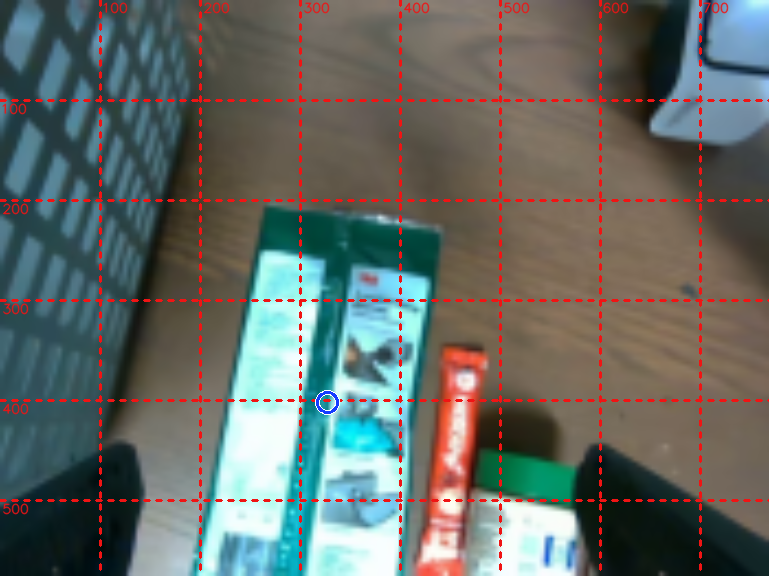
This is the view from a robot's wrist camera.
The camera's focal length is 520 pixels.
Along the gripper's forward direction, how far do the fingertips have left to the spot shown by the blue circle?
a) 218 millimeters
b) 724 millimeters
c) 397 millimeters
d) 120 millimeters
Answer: a) 218 millimeters
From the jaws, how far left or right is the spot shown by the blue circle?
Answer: left by 18 millimeters
